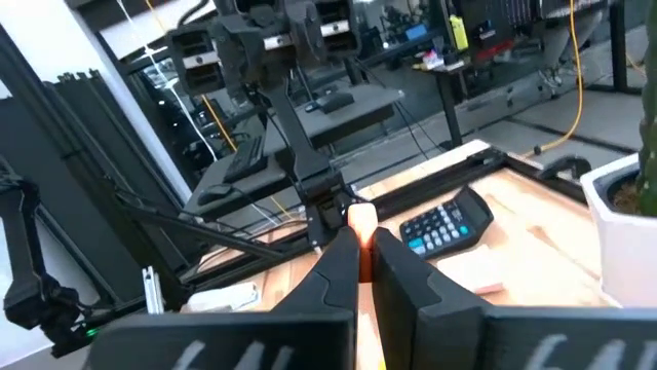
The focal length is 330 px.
distance from camera to point (578, 116)?
Options: 266.9 cm | 408.0 cm | 174.6 cm | 114.2 cm
266.9 cm
How far into the scene is point (366, 336), counting from the camera?
Options: 44.5 cm | 20.4 cm
44.5 cm
Point (568, 38) closer than point (65, 330)?
Options: No | Yes
No
What's the distance to point (30, 77) from the camera position?
Options: 36.0 cm | 52.3 cm
52.3 cm
Can you tell me whether point (333, 179) or point (604, 222) is closer to the camera?
Options: point (333, 179) | point (604, 222)
point (604, 222)
